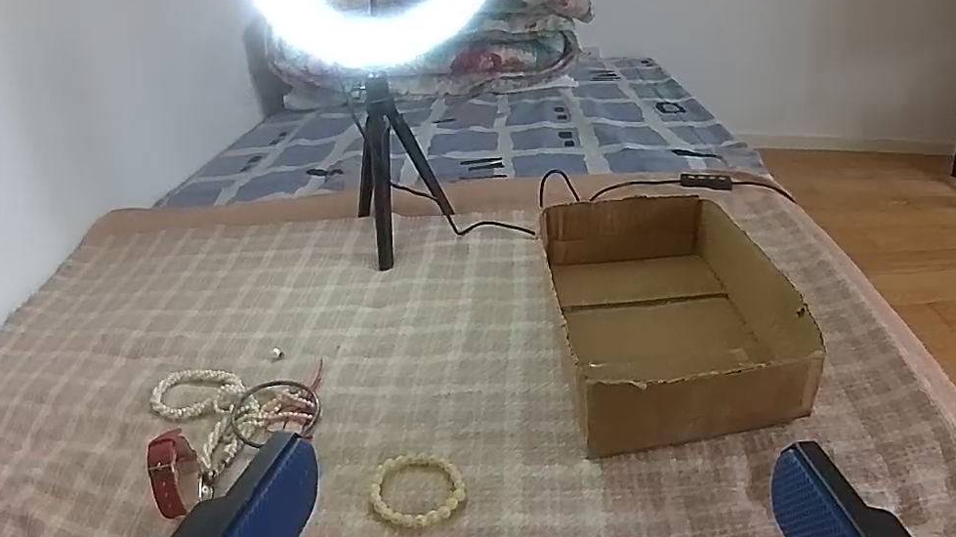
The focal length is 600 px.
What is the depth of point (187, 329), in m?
0.51
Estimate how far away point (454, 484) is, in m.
0.35
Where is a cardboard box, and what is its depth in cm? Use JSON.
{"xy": [687, 336], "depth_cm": 47.5}
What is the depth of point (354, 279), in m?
0.59
